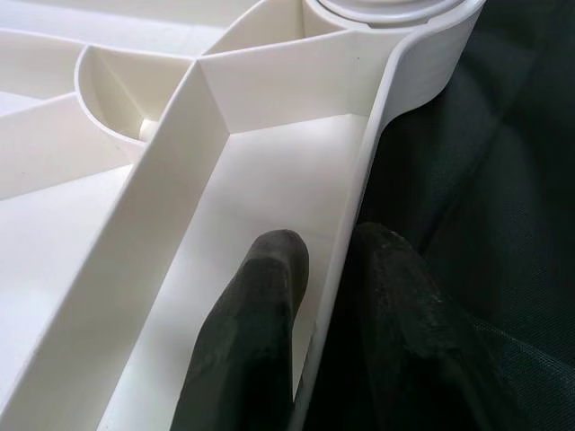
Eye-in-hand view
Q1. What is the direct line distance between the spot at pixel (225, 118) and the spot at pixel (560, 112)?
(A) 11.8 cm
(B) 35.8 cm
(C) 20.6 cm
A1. A

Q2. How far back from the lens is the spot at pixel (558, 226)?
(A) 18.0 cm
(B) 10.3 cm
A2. B

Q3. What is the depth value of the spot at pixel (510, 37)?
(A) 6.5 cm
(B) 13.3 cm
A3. B

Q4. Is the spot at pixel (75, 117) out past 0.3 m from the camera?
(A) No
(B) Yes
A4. A

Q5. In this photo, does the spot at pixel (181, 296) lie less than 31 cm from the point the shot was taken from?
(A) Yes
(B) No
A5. A

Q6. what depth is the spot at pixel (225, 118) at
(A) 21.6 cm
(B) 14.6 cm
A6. B

